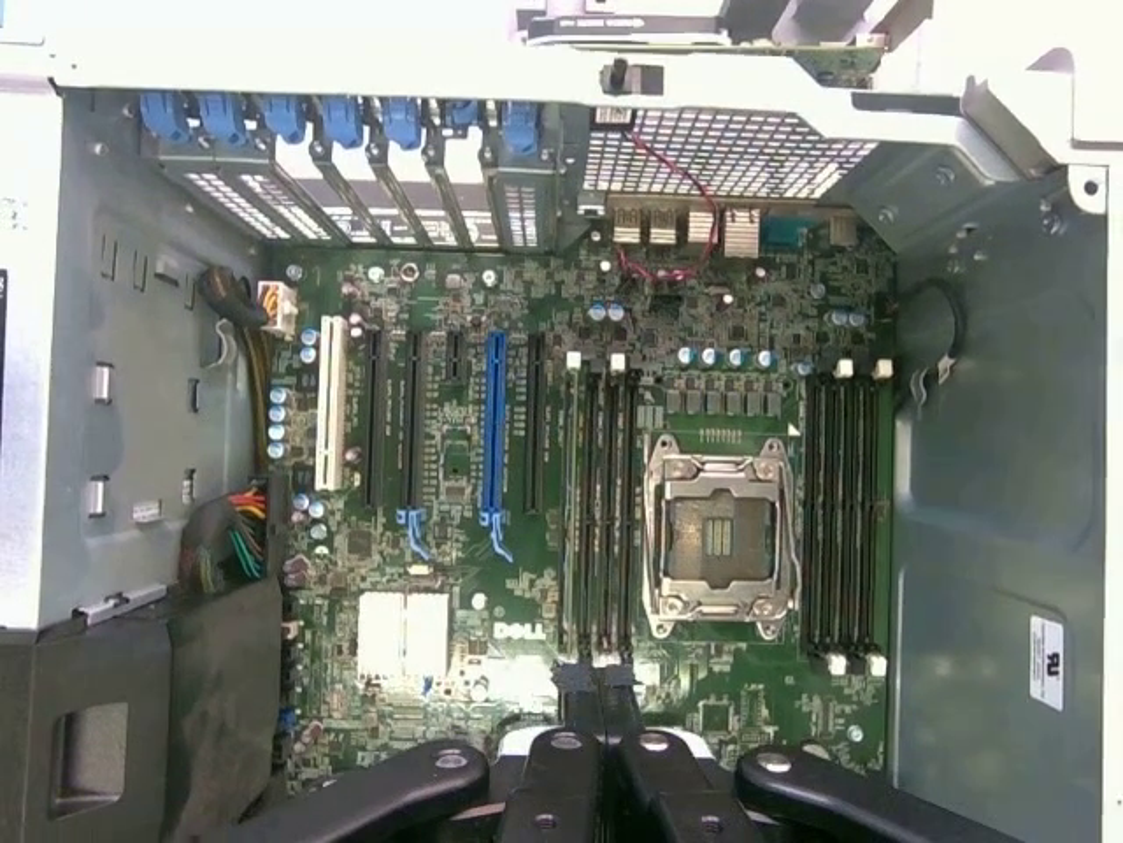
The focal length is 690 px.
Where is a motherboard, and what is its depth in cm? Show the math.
Location: (571, 457)
Endpoints: (292, 511), (889, 493)
Span in pixels = √((889 − 292)² + (511 − 493)²) = 597 px
Real span ≈ 30.7 cm
Distance from the camera = focal length × real span / span in pixels = 690 × 30.7 / 597 = 35.5 cm
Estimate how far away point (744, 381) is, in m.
0.36
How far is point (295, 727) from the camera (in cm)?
34.9
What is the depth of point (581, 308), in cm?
36.0
